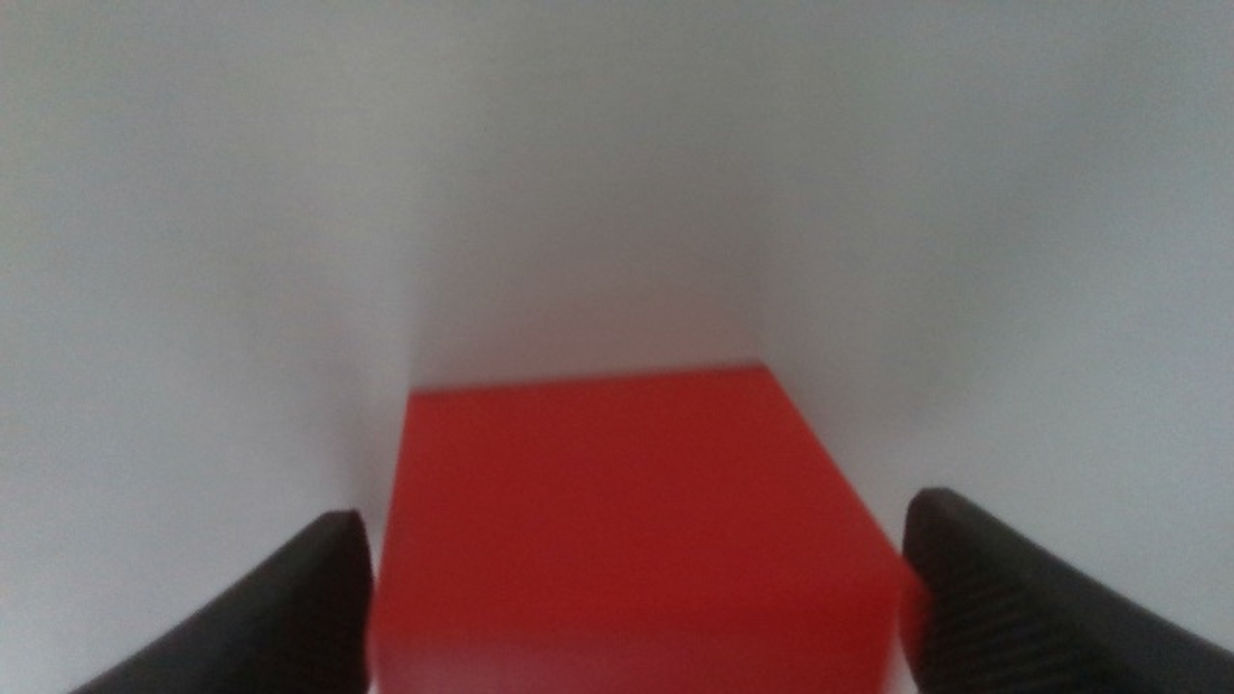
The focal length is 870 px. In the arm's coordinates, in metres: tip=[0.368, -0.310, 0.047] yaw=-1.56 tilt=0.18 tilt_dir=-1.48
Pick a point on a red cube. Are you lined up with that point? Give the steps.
Red cube: pixel (627, 531)
Where the gripper would land: (654, 561)
Offset right in the picture ≈ -0.006 m
Offset up in the picture ≈ 0.014 m
Picture right, in the arm's axes = (cos(yaw), sin(yaw)) = (cos(-1.56), sin(-1.56)) = (0.011, -1.000)
Picture up, in the arm's axes = (-sin(yaw), cos(yaw)) = (1.000, 0.011)
Move = offset right · picture right + offset up · picture up = -0.006 · (0.011, -1.000) + 0.014 · (1.000, 0.011) = (0.014, 0.006) m
Target = tip + move = (0.368, -0.310) + (0.014, 0.006) = (0.382, -0.304) m
Length of the move = √(0.014² + 0.006²) = 0.015 m
Lined up (within 0.02 m)? 0.015 < 0.02, so yes
